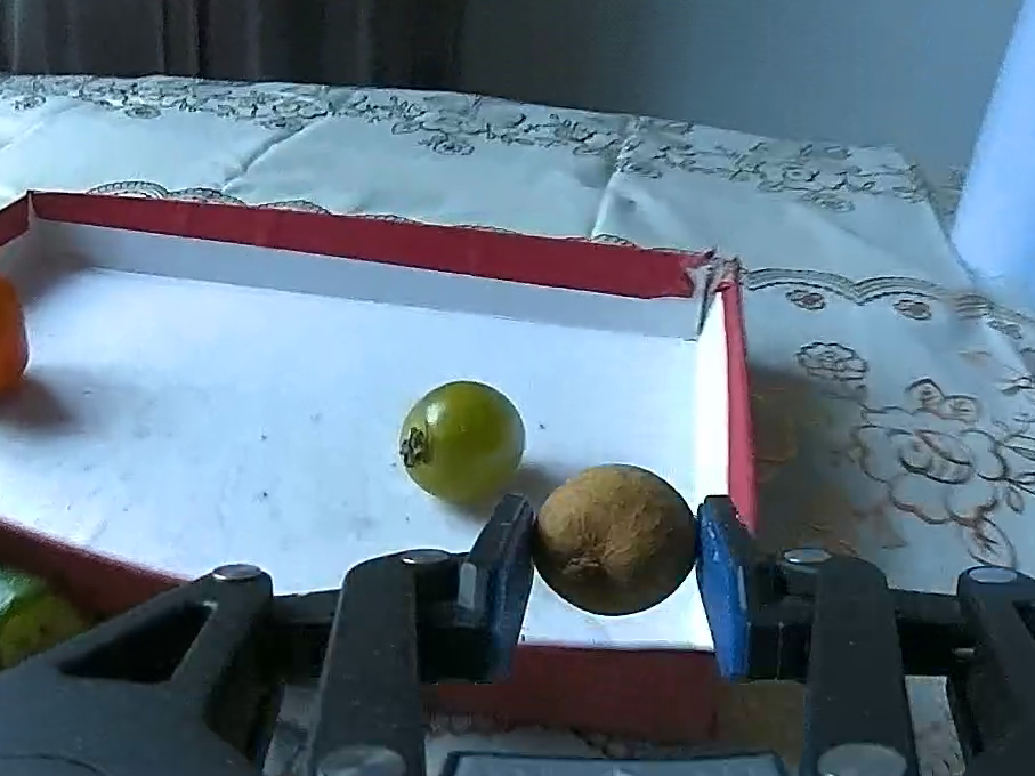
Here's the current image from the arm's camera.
Question: If this scene were split into depth-ordered layers for compositing, would the layer for the green round fruit near (459,436) sit below the layer for the small brown round fruit near (617,539)?
(A) yes
(B) no
Answer: A

Question: A curtain drawn across the picture starting from the left side would cover which first, the small brown round fruit near (617,539) or the green round fruit near (459,436)?
(A) the small brown round fruit
(B) the green round fruit
Answer: B

Question: If a text caption were centered exactly between the small brown round fruit near (617,539) and the green round fruit near (459,436), on which side of the caption would the green round fruit near (459,436) be: right or left?
(A) right
(B) left
Answer: B

Question: Relative to the green round fruit near (459,436), does the small brown round fruit near (617,539) belong to the background or the foreground of the shot?
(A) the foreground
(B) the background
Answer: A

